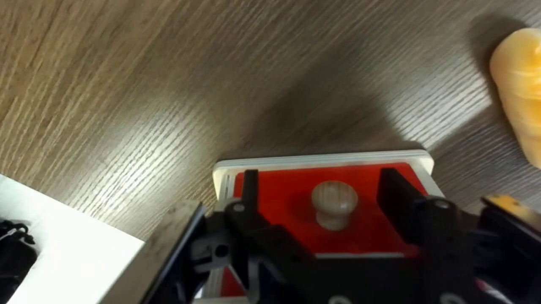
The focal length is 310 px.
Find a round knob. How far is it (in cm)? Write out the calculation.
Location: (335, 197)
Edge pixels: (321, 226), (341, 182)
Span in pixels = sqrt((341 - 321)**2 + (226 - 182)**2) = 48 px
True span ~ 2.8 cm
Depth = focal length * true span / span in pixels = 310 * 2.8 / 48 = 18.1 cm
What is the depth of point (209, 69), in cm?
18.4
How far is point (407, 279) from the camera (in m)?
0.09
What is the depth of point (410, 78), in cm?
18.5
